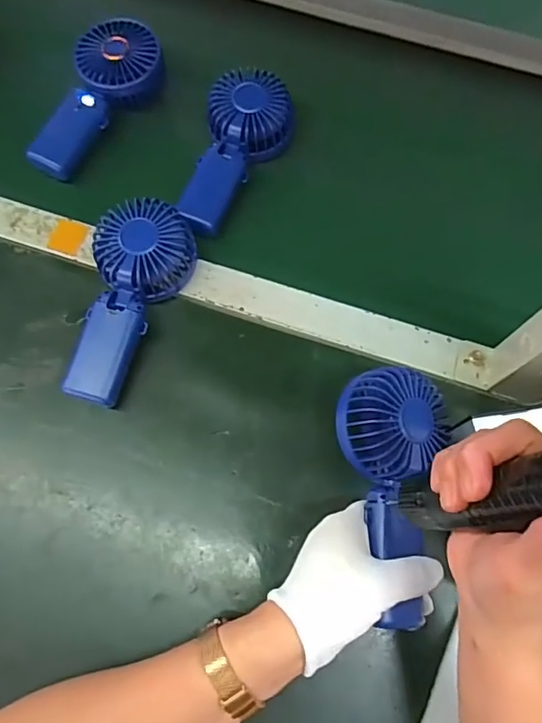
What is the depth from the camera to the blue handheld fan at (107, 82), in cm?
52.6
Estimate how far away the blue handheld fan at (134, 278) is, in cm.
44.3
